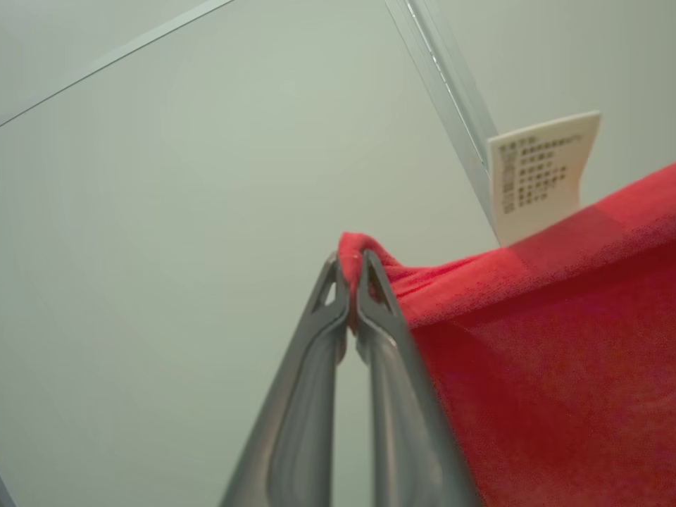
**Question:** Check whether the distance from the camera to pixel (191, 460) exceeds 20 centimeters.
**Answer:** Yep

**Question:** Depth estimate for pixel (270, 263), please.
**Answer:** 50.1 centimeters

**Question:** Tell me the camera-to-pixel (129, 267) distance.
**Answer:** 50.3 centimeters

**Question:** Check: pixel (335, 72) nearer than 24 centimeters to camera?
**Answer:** Nope

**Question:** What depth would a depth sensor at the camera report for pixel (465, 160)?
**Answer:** 49.1 centimeters

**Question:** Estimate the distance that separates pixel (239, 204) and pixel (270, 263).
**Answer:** 9.5 centimeters

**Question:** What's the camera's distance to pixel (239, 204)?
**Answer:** 49.0 centimeters

